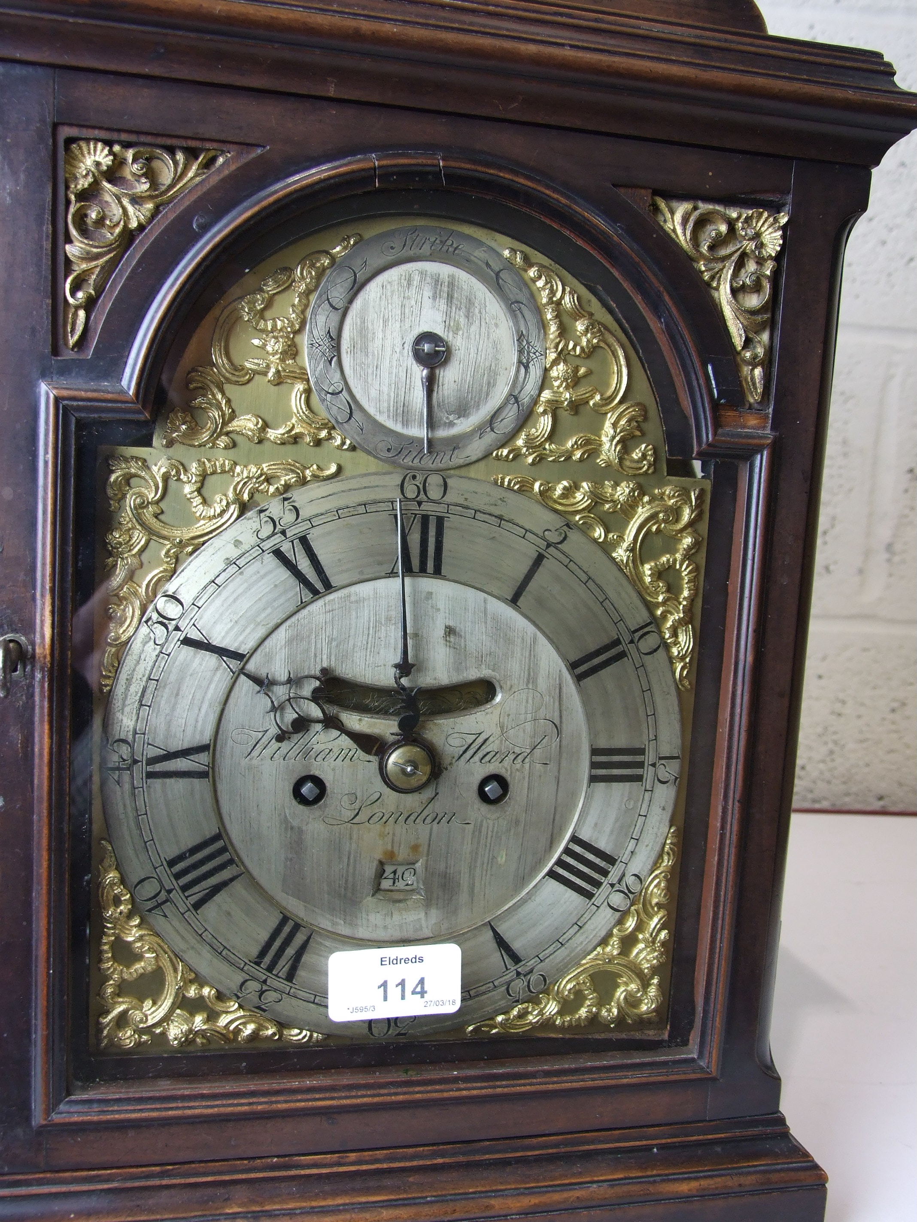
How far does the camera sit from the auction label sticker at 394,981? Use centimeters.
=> Roughly 46.6 cm
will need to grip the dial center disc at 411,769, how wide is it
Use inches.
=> Roughly 4.3 in
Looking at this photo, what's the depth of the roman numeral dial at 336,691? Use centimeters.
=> Roughly 46.1 cm
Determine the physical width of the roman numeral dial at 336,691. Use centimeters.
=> Roughly 16.9 cm
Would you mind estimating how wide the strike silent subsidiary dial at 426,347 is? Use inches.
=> Roughly 2.7 in
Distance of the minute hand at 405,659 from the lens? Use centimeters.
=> Roughly 45.5 cm
